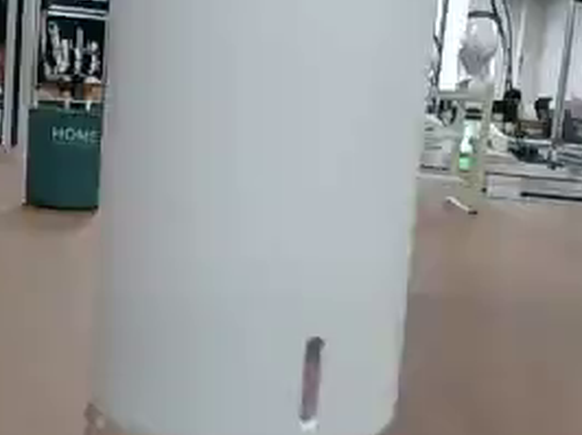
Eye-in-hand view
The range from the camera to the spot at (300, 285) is 137 mm.
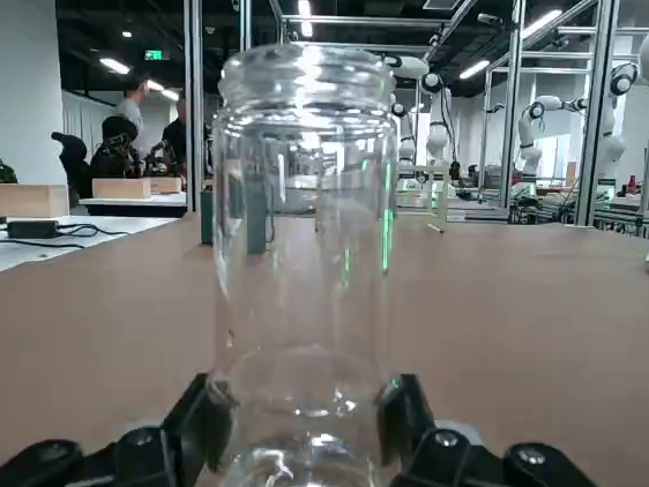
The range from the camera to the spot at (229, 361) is 113 mm.
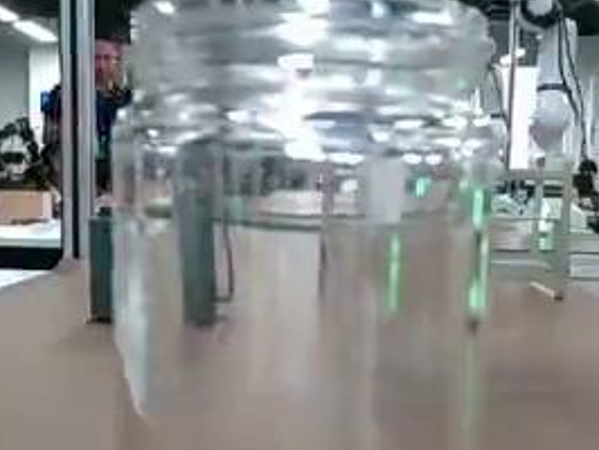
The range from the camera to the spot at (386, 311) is 113 mm.
